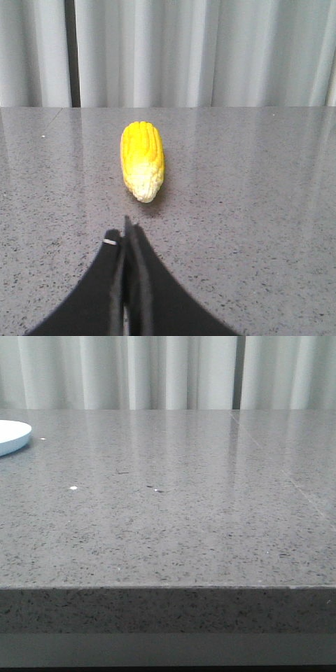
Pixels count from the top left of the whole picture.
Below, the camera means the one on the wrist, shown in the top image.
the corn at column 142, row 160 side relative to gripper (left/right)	Right.
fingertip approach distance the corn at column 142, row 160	22.0 cm.
